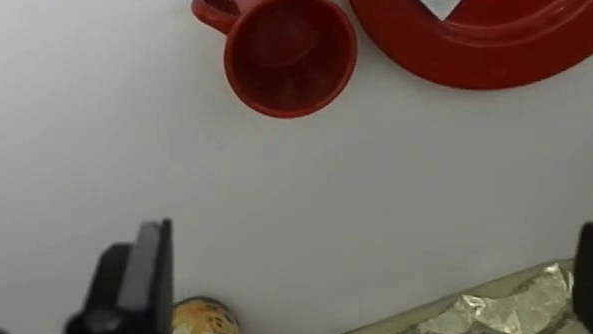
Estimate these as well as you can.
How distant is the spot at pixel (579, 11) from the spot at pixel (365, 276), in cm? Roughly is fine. about 29 cm
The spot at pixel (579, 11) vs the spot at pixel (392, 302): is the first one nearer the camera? yes
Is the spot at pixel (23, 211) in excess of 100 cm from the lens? no
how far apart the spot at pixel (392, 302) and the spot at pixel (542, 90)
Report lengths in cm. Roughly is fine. about 24 cm
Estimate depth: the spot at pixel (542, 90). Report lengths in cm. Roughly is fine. about 63 cm
